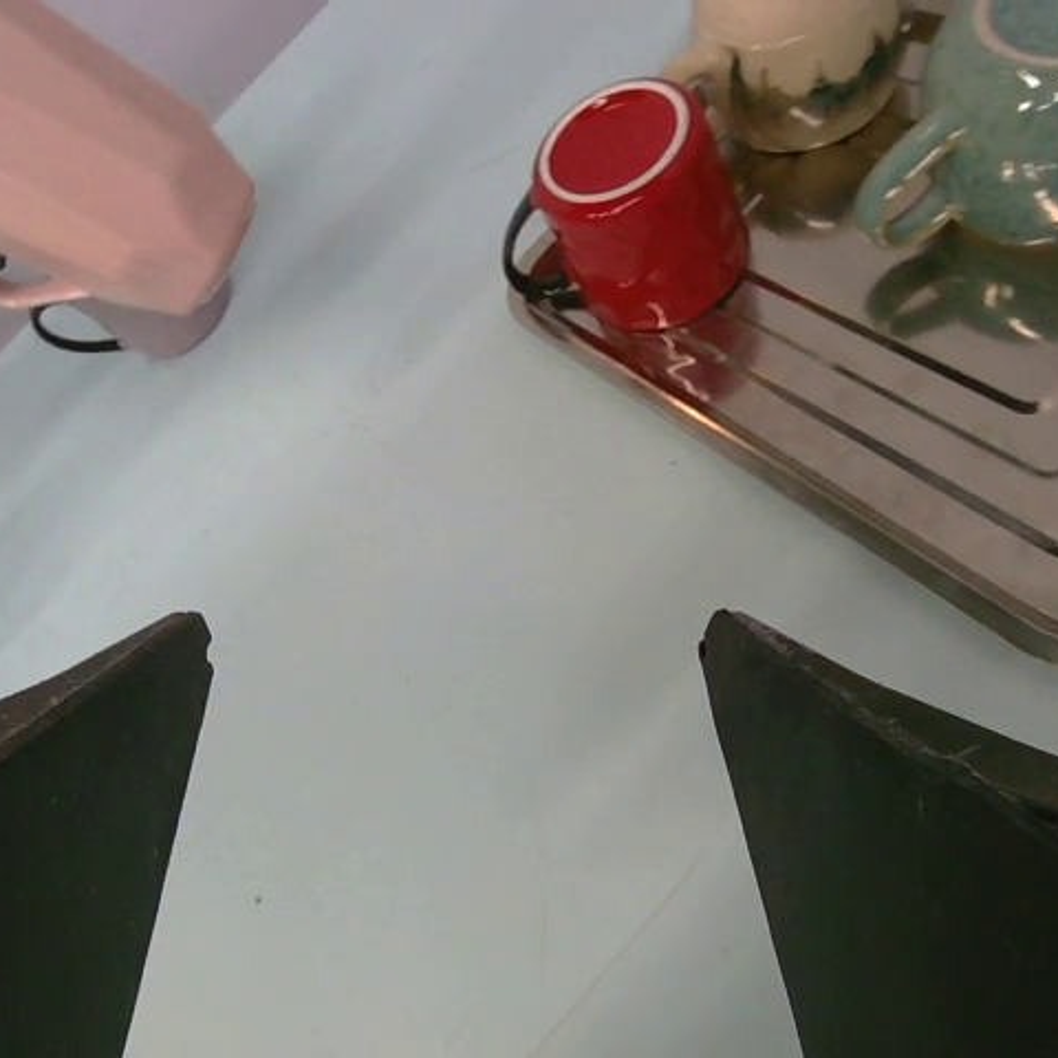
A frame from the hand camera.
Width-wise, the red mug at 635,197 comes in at 109 millimetres.
